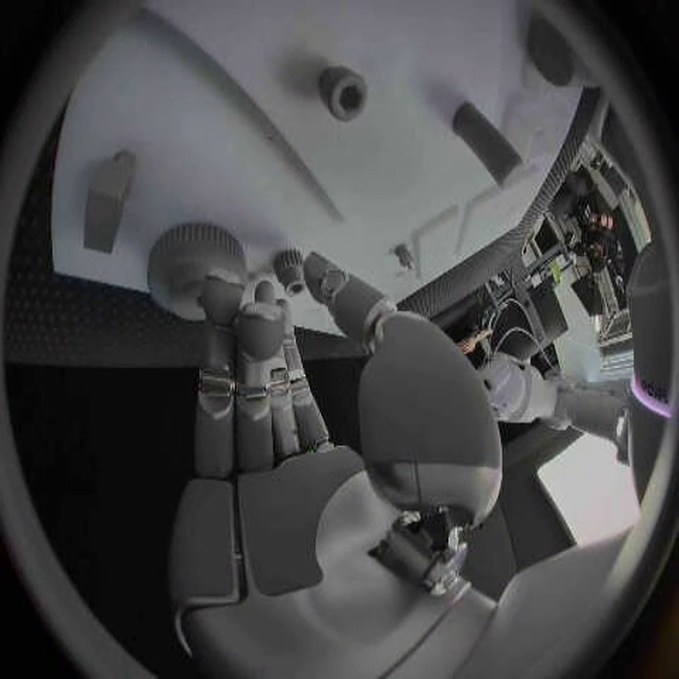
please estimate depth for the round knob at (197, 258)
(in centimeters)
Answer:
roughly 7.5 centimetres
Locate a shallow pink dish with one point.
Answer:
I can't find the shallow pink dish in this picture.
